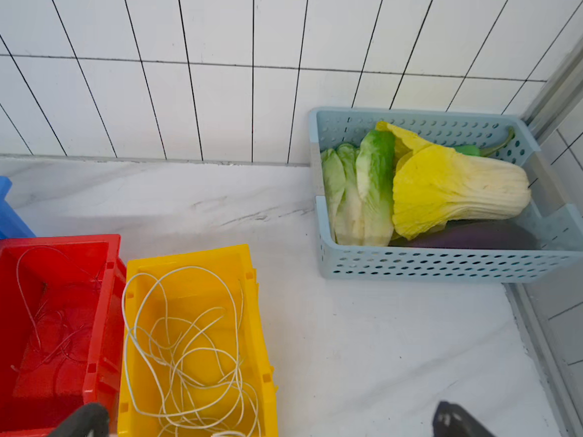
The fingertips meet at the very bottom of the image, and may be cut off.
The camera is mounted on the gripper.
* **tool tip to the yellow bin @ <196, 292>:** 12.0 in
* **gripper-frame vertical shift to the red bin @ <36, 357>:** down: 7.0 in
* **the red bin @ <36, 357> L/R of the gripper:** left
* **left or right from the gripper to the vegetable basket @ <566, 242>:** right
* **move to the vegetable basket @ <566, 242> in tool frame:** right: 13.0 in, down: 3.7 in, forward: 10.7 in
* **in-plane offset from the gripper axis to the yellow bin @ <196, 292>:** left: 3.5 in, down: 5.7 in
